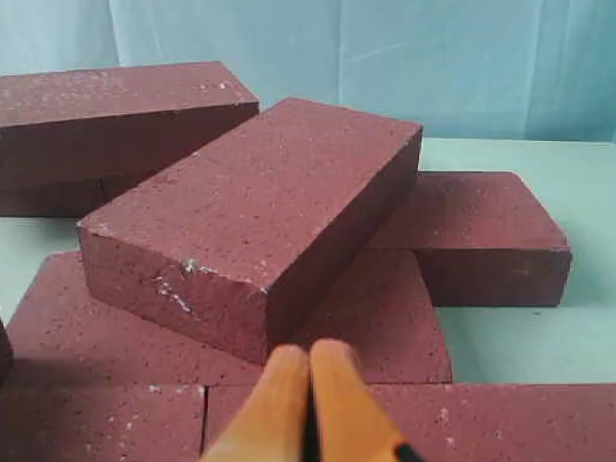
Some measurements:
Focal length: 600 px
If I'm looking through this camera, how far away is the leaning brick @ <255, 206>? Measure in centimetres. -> about 34 centimetres
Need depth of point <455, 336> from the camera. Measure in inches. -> about 16 inches
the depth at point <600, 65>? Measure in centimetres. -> about 65 centimetres
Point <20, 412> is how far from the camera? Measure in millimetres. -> about 274 millimetres
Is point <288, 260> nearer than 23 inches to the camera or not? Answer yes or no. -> yes
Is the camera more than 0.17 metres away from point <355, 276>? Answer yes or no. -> yes
